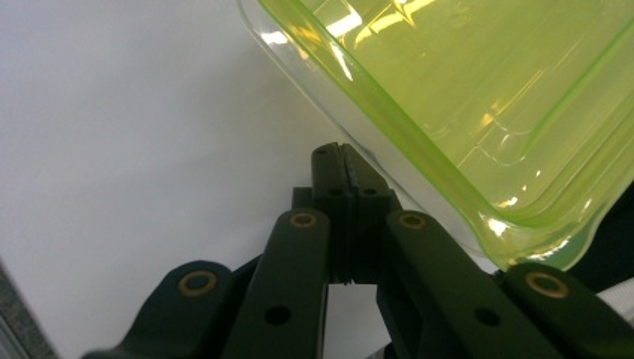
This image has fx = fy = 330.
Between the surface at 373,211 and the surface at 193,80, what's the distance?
Around 8.3 cm.
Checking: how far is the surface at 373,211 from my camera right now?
Around 8.4 cm.
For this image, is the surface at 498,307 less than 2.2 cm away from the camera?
Nope.
